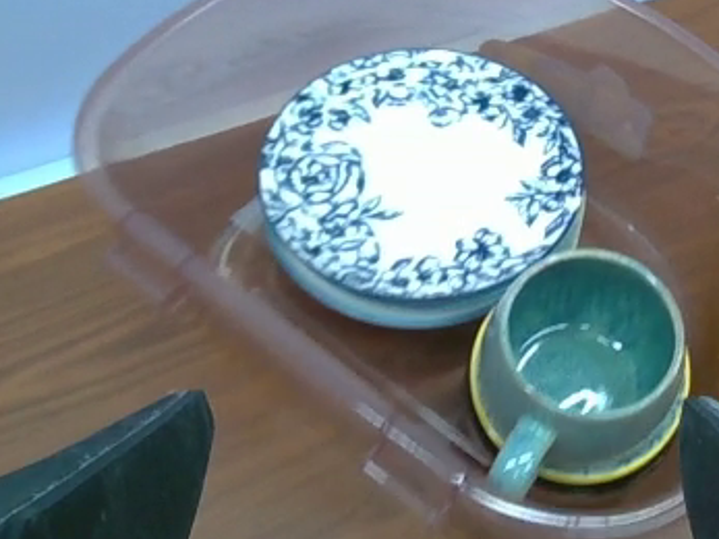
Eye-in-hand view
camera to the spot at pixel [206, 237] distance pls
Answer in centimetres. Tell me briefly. The range from the camera to the spot at pixel [206, 237] is 60.7 centimetres.
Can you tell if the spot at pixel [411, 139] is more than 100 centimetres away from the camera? No
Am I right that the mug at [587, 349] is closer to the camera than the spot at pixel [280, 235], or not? Yes
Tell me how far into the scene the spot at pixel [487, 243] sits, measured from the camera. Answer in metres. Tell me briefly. The spot at pixel [487, 243] has a depth from the camera of 0.518 metres.
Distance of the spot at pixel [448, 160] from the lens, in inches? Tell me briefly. In camera coordinates, the spot at pixel [448, 160] has a depth of 22.1 inches.
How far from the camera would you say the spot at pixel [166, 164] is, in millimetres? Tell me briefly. Measured from the camera, the spot at pixel [166, 164] is 532 millimetres away.
